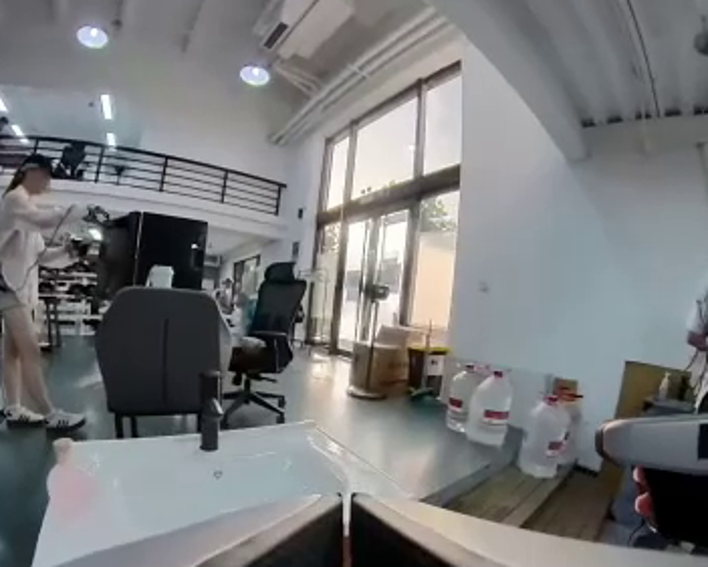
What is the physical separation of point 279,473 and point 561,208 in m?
2.983

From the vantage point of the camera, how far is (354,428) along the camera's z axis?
197.1 centimetres

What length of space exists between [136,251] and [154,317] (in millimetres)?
799

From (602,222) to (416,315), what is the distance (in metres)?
2.373

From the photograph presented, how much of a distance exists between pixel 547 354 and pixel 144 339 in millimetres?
2830

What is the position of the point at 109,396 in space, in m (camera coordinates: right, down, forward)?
(-0.770, 0.325, 0.752)

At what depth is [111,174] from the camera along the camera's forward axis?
5.128 metres

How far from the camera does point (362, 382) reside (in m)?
3.063

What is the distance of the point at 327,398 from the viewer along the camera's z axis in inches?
103.38

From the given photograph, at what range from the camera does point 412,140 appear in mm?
4537

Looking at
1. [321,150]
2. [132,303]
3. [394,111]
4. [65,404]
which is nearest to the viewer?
[132,303]

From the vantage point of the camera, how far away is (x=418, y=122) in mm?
4417

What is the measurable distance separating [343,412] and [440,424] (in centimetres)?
79.7

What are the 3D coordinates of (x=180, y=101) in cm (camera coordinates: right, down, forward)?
(-346.0, -387.9, 552.5)

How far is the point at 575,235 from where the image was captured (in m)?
2.353

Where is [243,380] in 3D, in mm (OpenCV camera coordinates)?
(-797, 677, 2021)

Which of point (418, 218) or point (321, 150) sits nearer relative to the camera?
point (418, 218)

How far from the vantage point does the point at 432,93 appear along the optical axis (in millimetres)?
4346

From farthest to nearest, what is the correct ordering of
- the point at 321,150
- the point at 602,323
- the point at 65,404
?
the point at 321,150, the point at 602,323, the point at 65,404

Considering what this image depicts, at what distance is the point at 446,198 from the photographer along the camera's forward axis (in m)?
3.892

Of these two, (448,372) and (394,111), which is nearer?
(448,372)

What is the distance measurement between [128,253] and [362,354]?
2402 mm

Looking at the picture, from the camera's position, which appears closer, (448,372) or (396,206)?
(448,372)
